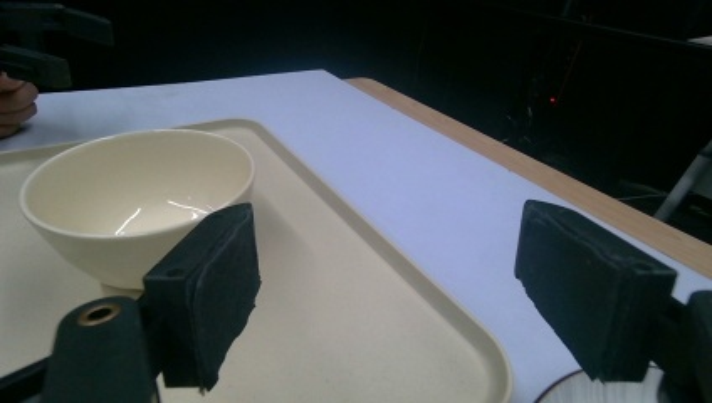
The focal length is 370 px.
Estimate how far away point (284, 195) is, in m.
0.322
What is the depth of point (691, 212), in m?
1.671
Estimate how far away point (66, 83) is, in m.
0.294
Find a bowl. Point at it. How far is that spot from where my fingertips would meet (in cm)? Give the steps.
Where the fingertips would meet: pixel (384, 222), depth ≈ 11.2 cm
Bowl: pixel (120, 195), depth ≈ 26.2 cm
Ahead = object depth − fingertip depth = 26.2 − 11.2 = 15.0 cm
Right of the fingertips ≈ -17.8 cm
Down from the fingertips ≈ -1.1 cm
Total distance = √(ahead² + right² + down²) = √(15.0² + (-17.8)² + (-1.1)²) = 23.3 cm
